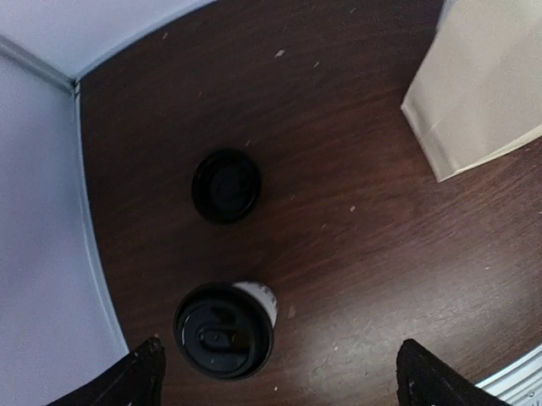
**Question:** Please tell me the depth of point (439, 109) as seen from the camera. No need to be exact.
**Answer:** Approximately 24 cm

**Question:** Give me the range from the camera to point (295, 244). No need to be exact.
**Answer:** Approximately 33 cm

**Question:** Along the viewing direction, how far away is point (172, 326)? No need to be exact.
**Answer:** Approximately 35 cm

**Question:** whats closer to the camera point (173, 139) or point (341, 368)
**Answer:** Point (341, 368)

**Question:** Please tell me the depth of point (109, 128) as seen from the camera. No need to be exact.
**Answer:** Approximately 40 cm

